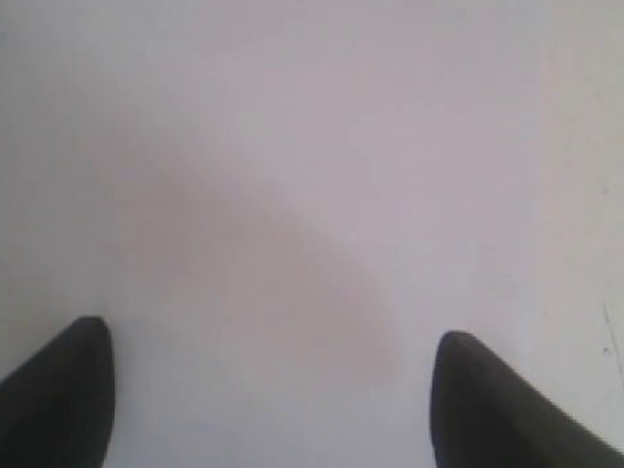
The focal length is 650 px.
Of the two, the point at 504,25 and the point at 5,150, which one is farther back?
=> point at 504,25
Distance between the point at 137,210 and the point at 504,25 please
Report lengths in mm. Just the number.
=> 89
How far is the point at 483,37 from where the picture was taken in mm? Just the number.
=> 146
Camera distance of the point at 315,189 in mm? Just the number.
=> 139
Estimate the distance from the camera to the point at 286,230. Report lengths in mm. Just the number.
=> 138
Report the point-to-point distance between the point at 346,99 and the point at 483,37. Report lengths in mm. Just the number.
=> 34
